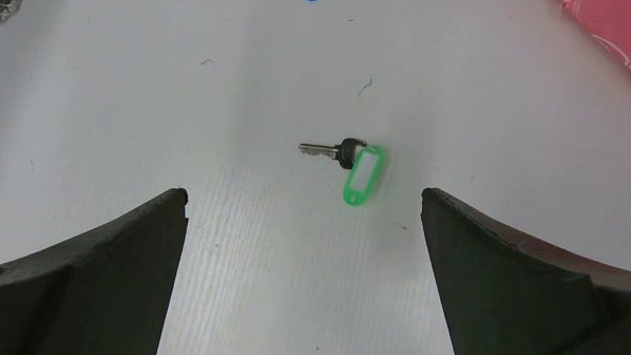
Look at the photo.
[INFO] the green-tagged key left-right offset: 0.05 m to the right
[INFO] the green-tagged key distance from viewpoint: 0.30 m
